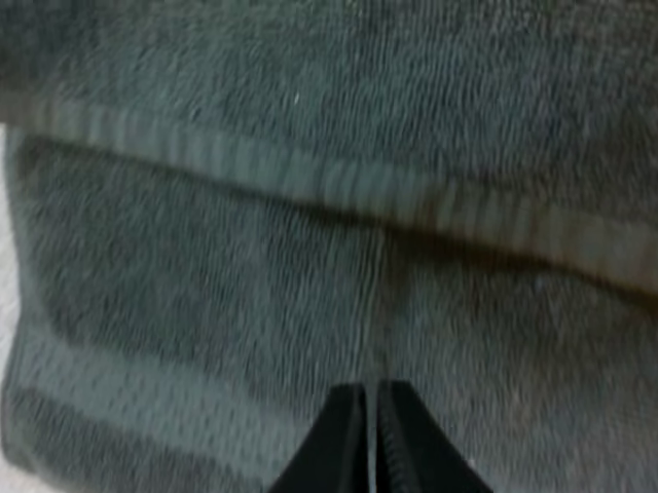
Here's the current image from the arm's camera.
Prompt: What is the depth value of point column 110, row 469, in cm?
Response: 25.3

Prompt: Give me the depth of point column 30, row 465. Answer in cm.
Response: 27.3

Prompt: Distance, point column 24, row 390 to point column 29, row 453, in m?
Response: 0.032

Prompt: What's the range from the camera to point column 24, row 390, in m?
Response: 0.259

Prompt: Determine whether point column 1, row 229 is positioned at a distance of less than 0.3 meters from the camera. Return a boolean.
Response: true

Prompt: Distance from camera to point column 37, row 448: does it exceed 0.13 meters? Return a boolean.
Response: true

